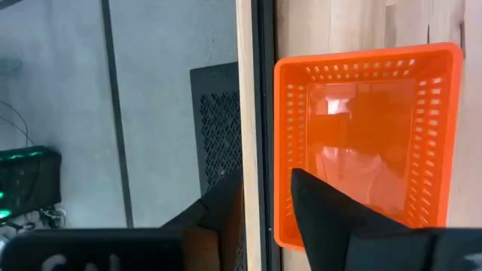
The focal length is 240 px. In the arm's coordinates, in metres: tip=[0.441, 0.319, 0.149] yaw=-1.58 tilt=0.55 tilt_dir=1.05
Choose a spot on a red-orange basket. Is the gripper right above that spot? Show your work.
Red-orange basket: at (368, 143)
Where the gripper would land: (323, 146)
Error right in the picture ≈ 0.038 m
Error up in the picture ≈ 0.005 m
Picture right, in the arm's axes = (cos(yaw), sin(yaw)) = (cos(-1.58), sin(-1.58)) = (-0.009, -1.000)
Picture up, in the arm's axes = (-sin(yaw), cos(yaw)) = (1.000, -0.009)
Move = error right × picture right + error up × picture up = 0.038 × (-0.009, -1.000) + 0.005 × (1.000, -0.009) = (0.005, -0.038) m
Target = tip + move = (0.441, 0.319) + (0.005, -0.038) = (0.446, 0.281) m
Length of the move = √(0.005² + (-0.038)²) = 0.038 m
Lined up (within 0.02 m)? 0.038 ≥ 0.02, so no
